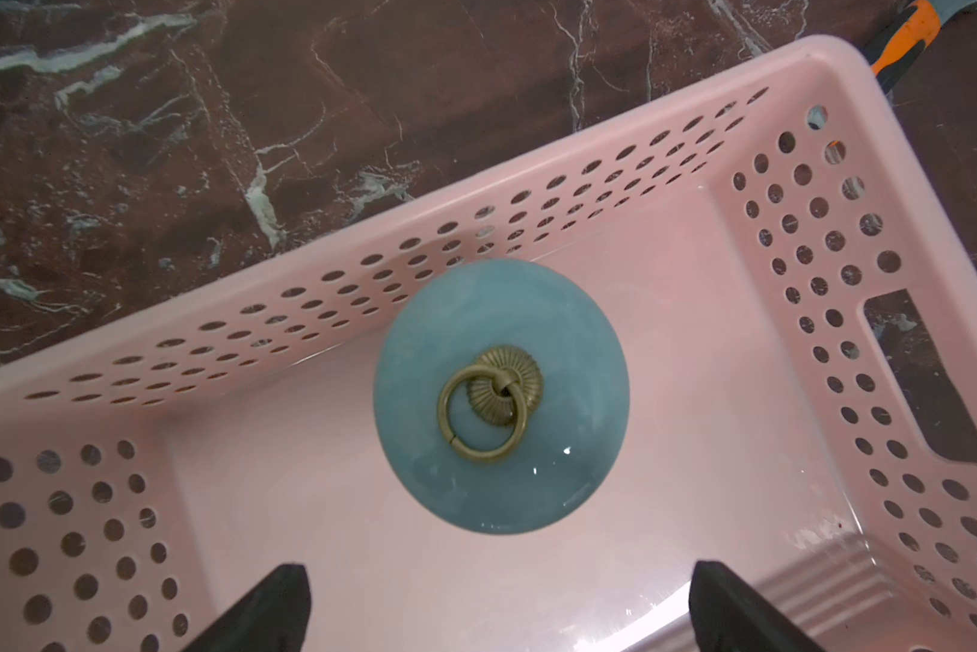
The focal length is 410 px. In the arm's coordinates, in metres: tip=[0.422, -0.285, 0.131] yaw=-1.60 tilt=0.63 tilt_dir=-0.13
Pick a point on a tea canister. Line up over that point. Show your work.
Tea canister: at (500, 395)
Where the gripper would land: (493, 546)
Offset right in the picture ~ 0.002 m
Offset up in the picture ~ 0.040 m
Picture right, in the arm's axes = (cos(yaw), sin(yaw)) = (cos(-1.60), sin(-1.60)) = (-0.029, -1.000)
Picture up, in the arm's axes = (-sin(yaw), cos(yaw)) = (1.000, -0.029)
Move = offset right * picture right + offset up * picture up = 0.002 * (-0.029, -1.000) + 0.040 * (1.000, -0.029) = (0.040, -0.003) m
Target = tip + move = (0.422, -0.285) + (0.040, -0.003) = (0.462, -0.288) m
Distance to move = sqrt(0.040**2 + (-0.003)**2) = 0.040 m
Lined up before moving (within 0.02 m)? 0.040 >= 0.02, so no
